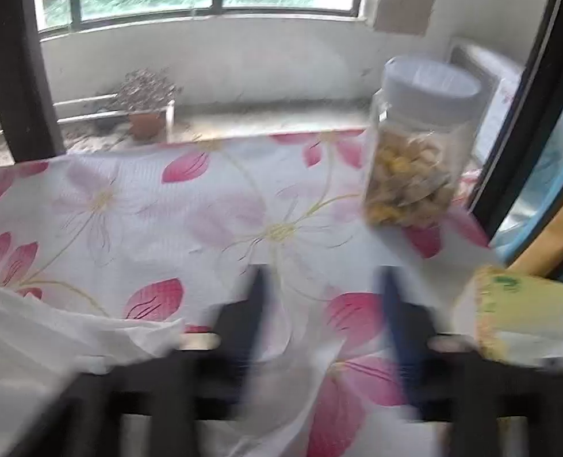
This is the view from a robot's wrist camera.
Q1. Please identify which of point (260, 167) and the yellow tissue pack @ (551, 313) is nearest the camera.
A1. the yellow tissue pack @ (551, 313)

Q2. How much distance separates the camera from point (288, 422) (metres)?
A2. 0.157 meters

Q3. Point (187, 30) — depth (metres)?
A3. 1.423 meters

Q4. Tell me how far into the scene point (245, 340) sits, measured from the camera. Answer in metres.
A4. 0.083 meters

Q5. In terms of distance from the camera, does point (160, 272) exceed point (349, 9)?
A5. no

